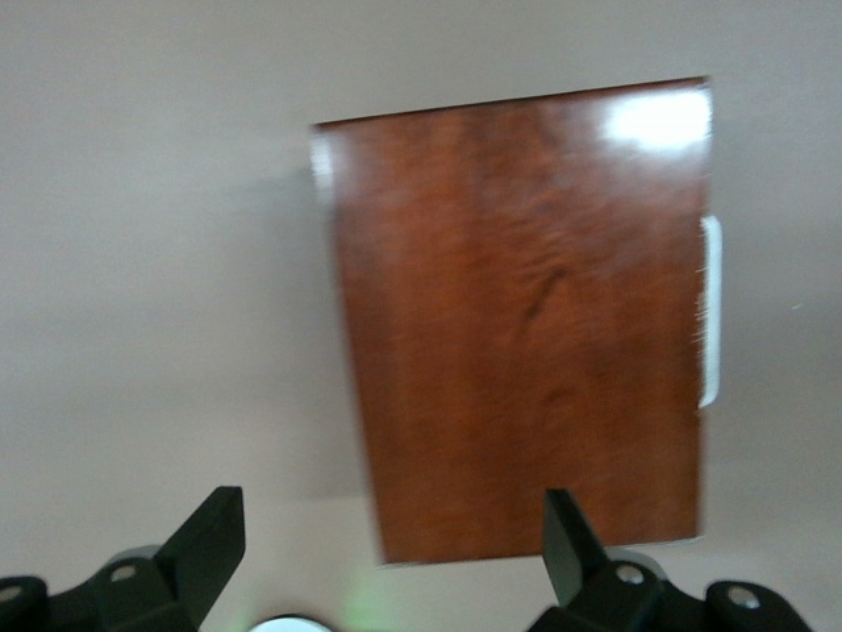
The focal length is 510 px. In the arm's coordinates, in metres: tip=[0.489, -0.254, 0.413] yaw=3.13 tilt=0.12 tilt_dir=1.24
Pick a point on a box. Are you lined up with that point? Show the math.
Box: pixel (526, 316)
Where the gripper would land: (421, 349)
Gap right in the image ≈ 0.075 m
Gap up in the image ≈ 0.024 m
Image right, in the arm's axes = (cos(yaw), sin(yaw)) = (cos(3.13), sin(3.13)) = (-1.000, 0.012)
Image up, in the arm's axes = (-sin(yaw), cos(yaw)) = (-0.012, -1.000)
Move = gap right × image right + gap up × image up = 0.075 × (-1.000, 0.012) + 0.024 × (-0.012, -1.000) = (-0.075, -0.023) m
New position = tip + move = (0.489, -0.254) + (-0.075, -0.023) = (0.414, -0.277) m
Length of the move = √((-0.075)² + (-0.023)²) = 0.078 m
Lined up (within 0.02 m)? 0.078 ≥ 0.02, so no
